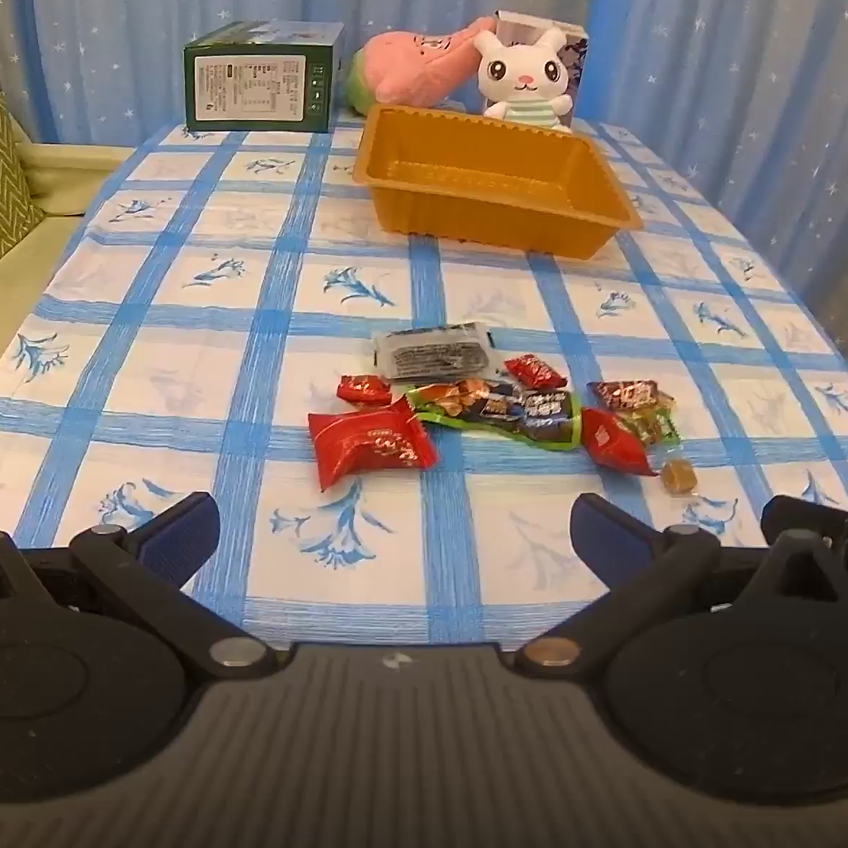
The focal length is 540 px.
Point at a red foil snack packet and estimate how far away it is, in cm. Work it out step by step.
Pixel: (375, 439)
Opposite edges: (315, 452), (425, 431)
Apparent size = √((425 − 315)² + (452 − 431)²) = 112 px
Physical size ≈ 6.6 cm
Distance = focal length × physical size / apparent size = 540 × 6.6 / 112 = 31.8 cm
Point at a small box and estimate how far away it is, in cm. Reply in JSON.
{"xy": [251, 75], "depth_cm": 62.0}
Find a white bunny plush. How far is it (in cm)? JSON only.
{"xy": [527, 78], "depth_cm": 62.2}
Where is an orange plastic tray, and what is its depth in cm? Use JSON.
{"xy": [475, 169], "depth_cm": 61.8}
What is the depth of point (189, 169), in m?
0.57
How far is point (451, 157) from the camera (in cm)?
61.1
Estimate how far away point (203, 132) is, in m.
0.66
